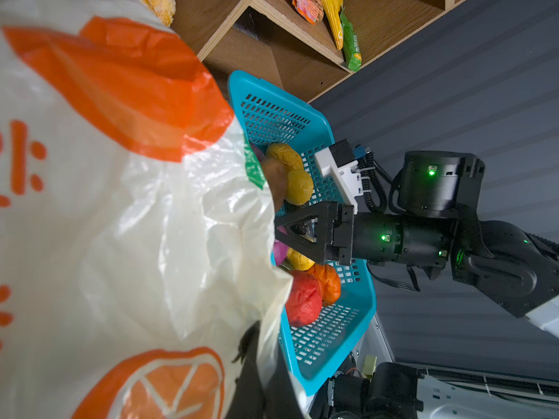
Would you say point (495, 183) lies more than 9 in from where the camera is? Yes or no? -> yes
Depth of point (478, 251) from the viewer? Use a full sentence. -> Seen from the camera, point (478, 251) lies at a depth of 9.9 in.
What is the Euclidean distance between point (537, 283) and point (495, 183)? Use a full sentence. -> Point (495, 183) lies at a distance from point (537, 283) of about 12.5 in.
